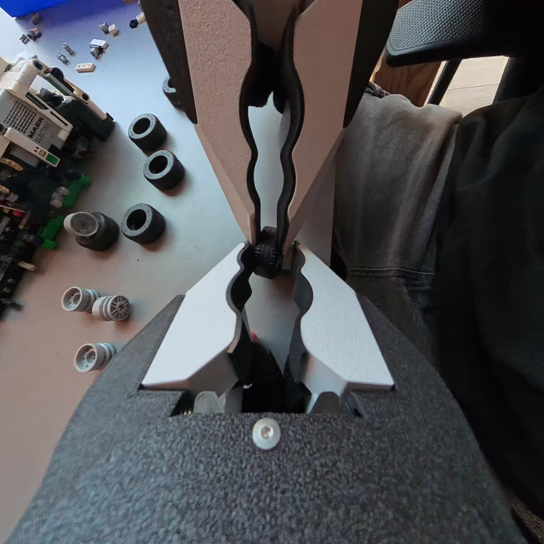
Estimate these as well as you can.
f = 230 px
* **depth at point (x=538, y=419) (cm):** 14
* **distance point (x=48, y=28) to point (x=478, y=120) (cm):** 55
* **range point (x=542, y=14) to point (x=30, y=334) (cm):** 50
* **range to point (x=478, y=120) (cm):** 24
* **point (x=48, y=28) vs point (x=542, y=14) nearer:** point (x=542, y=14)
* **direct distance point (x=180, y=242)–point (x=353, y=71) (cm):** 14
